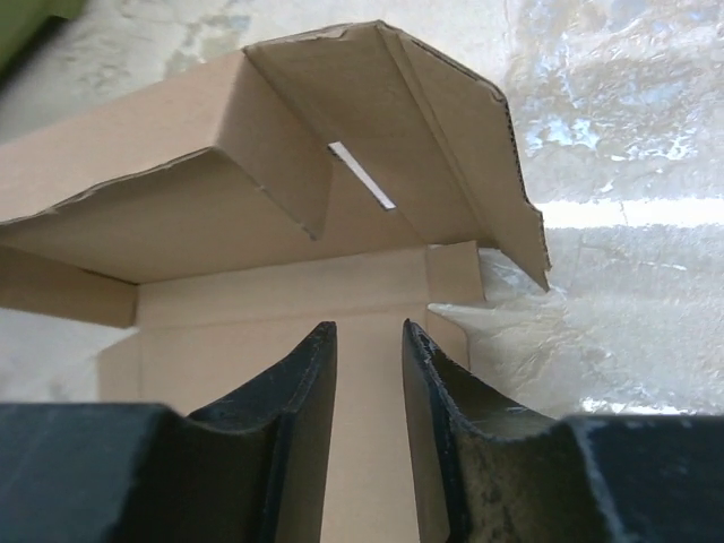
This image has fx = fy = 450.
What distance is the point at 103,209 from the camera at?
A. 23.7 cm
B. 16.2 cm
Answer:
B. 16.2 cm
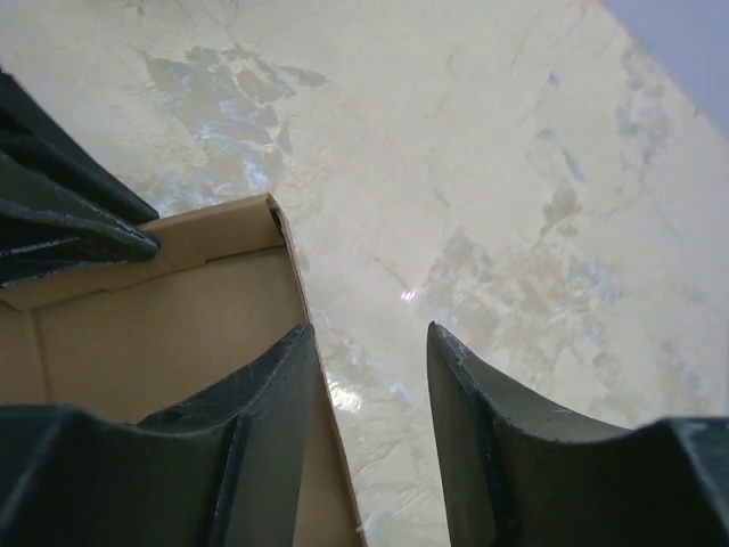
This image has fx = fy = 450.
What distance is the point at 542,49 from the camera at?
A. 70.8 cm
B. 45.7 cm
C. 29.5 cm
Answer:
B. 45.7 cm
